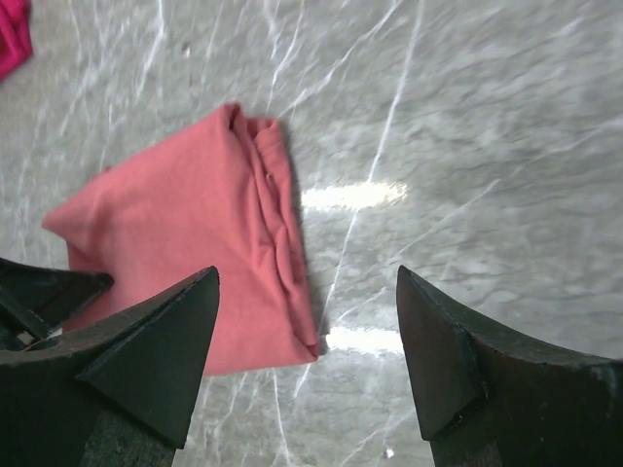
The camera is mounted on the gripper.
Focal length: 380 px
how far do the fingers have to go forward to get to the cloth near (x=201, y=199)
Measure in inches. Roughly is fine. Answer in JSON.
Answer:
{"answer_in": 5}
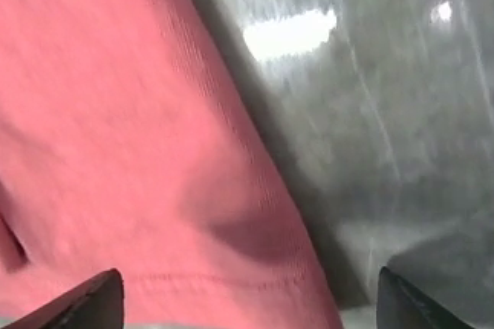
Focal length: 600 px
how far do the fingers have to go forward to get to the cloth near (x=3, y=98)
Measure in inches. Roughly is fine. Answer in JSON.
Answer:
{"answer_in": 2}
